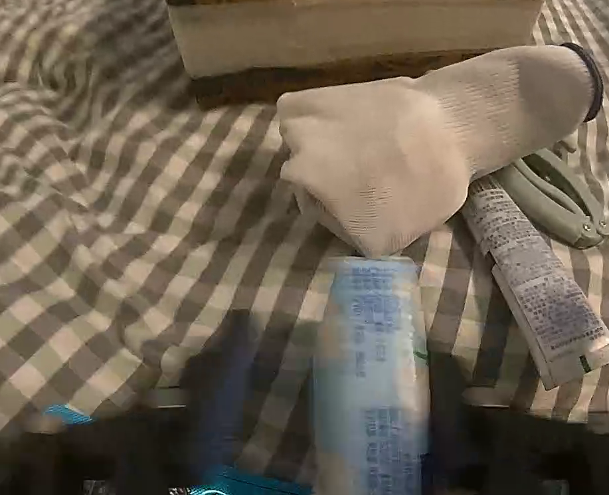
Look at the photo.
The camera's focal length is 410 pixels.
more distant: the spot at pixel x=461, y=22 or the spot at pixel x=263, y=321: the spot at pixel x=461, y=22
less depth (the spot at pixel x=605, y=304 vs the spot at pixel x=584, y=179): the spot at pixel x=605, y=304
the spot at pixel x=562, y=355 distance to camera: 10.6 cm
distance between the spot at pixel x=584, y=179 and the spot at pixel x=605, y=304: 8.0 cm
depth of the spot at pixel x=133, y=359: 13.3 cm
